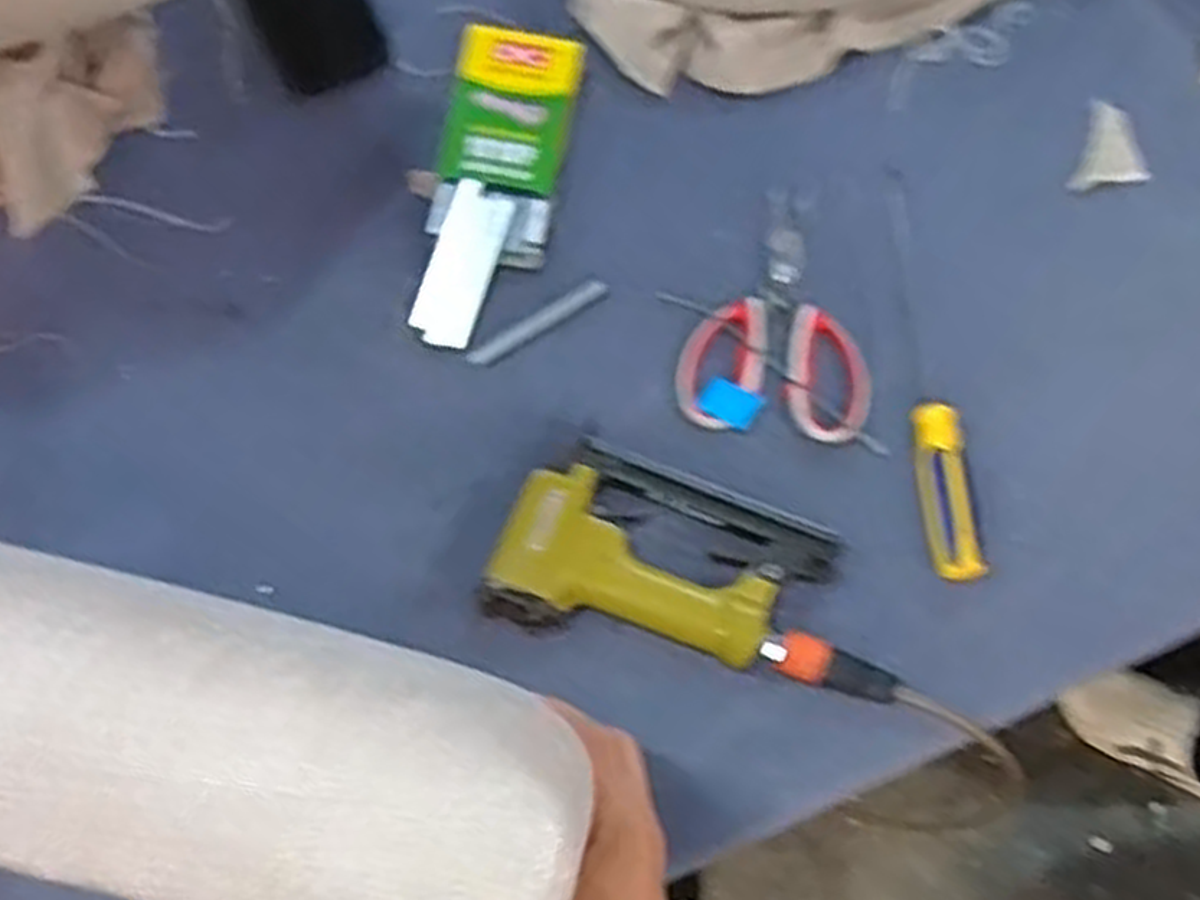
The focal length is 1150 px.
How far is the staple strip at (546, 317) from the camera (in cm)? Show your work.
Edges: (471, 364), (607, 284)
Physical span parallel to the image plane ≈ 10.4 cm
Apparent span = √((607 - 471)² + (364 - 284)²) = 158 px
Distance from the camera = focal length · physical span / apparent span = 1150 · 10.4 / 158 = 75.7 cm
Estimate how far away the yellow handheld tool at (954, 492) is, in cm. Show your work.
Edges: (929, 401), (963, 583)
Physical span parallel to the image plane ≈ 11.9 cm
Apparent span = √((963 - 929)² + (583 - 401)²) = 185 px
Distance from the camera = focal length · physical span / apparent span = 1150 · 11.9 / 185 = 74.0 cm
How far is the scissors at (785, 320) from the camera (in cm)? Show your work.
Edges: (801, 197), (801, 436)
Physical span parallel to the image plane ≈ 15.7 cm
Apparent span = 436 - 197 = 239 px
Distance from the camera = focal length · physical span / apparent span = 1150 · 15.7 / 239 = 75.5 cm
